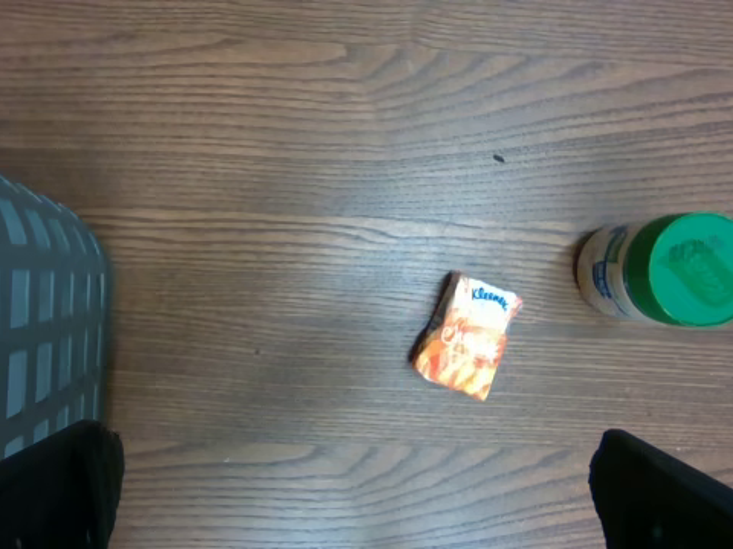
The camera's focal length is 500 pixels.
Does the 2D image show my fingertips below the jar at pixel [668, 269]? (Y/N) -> Y
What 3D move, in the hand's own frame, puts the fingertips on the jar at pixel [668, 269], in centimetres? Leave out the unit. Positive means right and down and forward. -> +17.7, +4.6, +17.9
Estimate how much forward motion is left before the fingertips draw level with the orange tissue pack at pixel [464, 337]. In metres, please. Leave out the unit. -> 0.204
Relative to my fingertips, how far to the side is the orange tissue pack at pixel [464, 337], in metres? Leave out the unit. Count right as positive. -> +0.074
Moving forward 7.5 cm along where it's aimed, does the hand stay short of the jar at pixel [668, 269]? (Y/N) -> Y
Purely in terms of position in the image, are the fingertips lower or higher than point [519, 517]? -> higher
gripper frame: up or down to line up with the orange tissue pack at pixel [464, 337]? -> down
